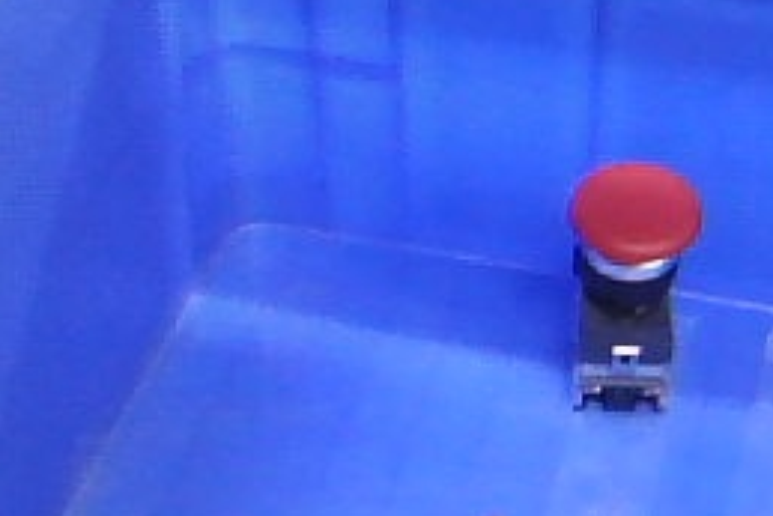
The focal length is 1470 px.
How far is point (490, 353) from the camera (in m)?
0.488
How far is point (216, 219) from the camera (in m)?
0.513
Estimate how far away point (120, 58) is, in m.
0.429
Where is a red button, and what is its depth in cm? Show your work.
Pixel: (637, 207)
Edges: (571, 213), (702, 213)
Size in the image = 702 - 571 = 131 px
Real size ≈ 3.8 cm
Depth = focal length * real size / size in the image = 1470 * 3.8 / 131 = 42.6 cm
